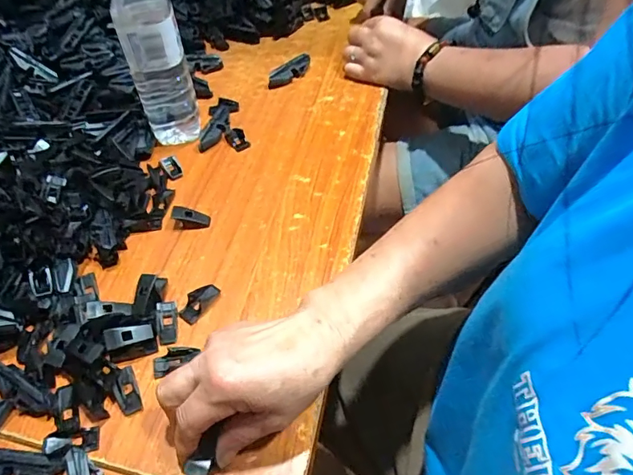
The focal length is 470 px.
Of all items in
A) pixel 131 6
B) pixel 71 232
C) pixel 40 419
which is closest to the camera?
pixel 40 419

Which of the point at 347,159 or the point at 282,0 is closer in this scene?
the point at 347,159

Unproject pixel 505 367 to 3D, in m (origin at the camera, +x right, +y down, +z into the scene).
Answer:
(0.099, 0.069, 0.259)

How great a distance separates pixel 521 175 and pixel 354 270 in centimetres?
13.2

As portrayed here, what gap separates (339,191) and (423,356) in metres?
0.198

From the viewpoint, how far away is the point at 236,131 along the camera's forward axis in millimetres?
588

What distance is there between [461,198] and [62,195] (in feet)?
1.286

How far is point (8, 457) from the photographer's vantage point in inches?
12.48

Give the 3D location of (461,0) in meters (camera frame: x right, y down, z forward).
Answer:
(0.354, -0.592, 1.257)

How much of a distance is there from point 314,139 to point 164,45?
0.658ft

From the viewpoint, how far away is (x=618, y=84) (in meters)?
0.267

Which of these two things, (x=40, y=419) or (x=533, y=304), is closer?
(x=533, y=304)

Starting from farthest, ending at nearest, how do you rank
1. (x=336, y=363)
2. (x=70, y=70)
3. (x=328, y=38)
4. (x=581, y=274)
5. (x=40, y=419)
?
(x=328, y=38)
(x=70, y=70)
(x=40, y=419)
(x=336, y=363)
(x=581, y=274)

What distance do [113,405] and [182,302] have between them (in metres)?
0.107

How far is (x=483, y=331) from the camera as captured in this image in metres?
0.285

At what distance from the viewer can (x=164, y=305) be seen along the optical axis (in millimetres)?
416

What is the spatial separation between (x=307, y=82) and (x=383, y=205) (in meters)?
0.203

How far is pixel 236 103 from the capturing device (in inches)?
24.98

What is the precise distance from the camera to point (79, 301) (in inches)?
16.31

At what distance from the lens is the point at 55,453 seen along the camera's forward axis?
329 millimetres

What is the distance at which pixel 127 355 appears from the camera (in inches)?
15.08

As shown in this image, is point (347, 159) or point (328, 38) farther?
point (328, 38)

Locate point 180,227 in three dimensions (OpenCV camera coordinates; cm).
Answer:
(-14.7, -1.1, 48.8)
